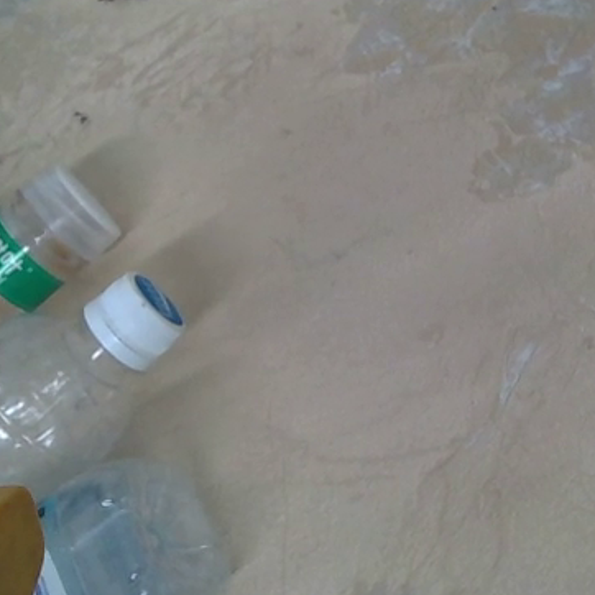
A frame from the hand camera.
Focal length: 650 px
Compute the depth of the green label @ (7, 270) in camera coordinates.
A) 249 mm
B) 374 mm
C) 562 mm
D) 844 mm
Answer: A
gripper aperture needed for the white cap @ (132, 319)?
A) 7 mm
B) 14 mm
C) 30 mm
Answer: C
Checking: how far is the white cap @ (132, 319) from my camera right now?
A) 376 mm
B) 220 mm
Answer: B
